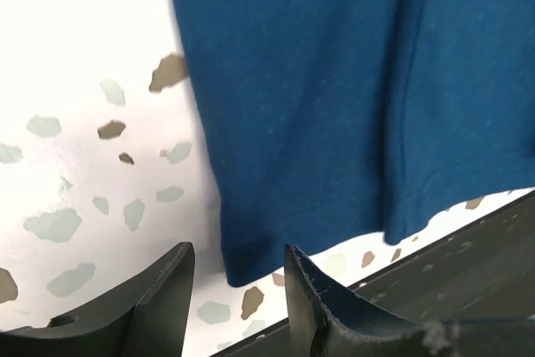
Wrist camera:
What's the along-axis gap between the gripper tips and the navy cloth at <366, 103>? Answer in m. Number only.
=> 0.057
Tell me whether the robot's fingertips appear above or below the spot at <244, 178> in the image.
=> below
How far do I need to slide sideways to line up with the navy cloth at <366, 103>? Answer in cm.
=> 6.0 to the right
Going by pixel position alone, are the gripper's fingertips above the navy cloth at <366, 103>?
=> no
